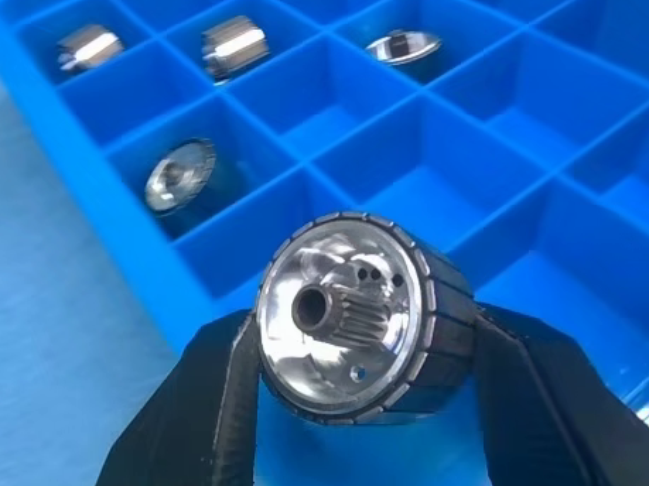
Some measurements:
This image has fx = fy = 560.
[request] Camera distance of pixel <81, 30>? Roughly is fine.
[reply] approx. 10 inches
[request] Determine the distance from pixel <518, 325> to pixel <16, 47>. Roughly is fine.
[reply] approx. 9 inches
[request] Q: distance between pixel <31, 105> and pixel <81, 30>? Roughly is fine.
[reply] approx. 3 inches
[request] I'm checking: pixel <31, 105> further than 3 inches from the camera? Reply YES or NO.
[reply] YES
[request] In the actual world, pixel <317, 57> is how far from pixel <248, 434>? Roughly is fine.
[reply] approx. 7 inches
[request] Work out which of pixel <518, 325> and pixel <157, 205> is closer to the camera.
[reply] pixel <518, 325>
